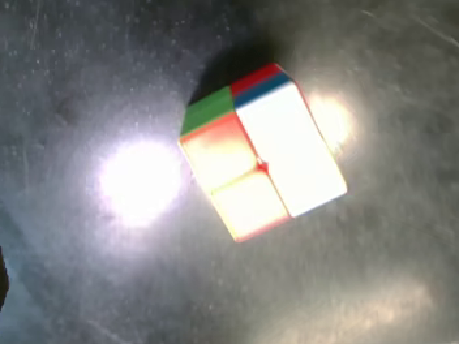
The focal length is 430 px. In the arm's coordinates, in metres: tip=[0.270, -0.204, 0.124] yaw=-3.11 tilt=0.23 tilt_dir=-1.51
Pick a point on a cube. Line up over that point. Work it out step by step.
Cube: at (262, 149)
Where the gripper would land: (213, 152)
Error right in the picture ≈ 0.019 m
Error up in the picture ≈ 0.002 m
Picture right, in the arm's axes = (cos(yaw), sin(yaw)) = (cos(-3.11), sin(-3.11)) = (-1.000, -0.032)
Picture up, in the arm's axes = (-sin(yaw), cos(yaw)) = (0.032, -1.000)
Move = error right · picture right + error up · picture up = 0.019 · (-1.000, -0.032) + 0.002 · (0.032, -1.000) = (-0.019, -0.003) m
Target = tip + move = (0.270, -0.204) + (-0.019, -0.003) = (0.251, -0.207) m
Distance to move = √((-0.019)² + (-0.003)²) = 0.019 m
Lined up before the move (within 0.02 m)? 0.019 < 0.02, so yes
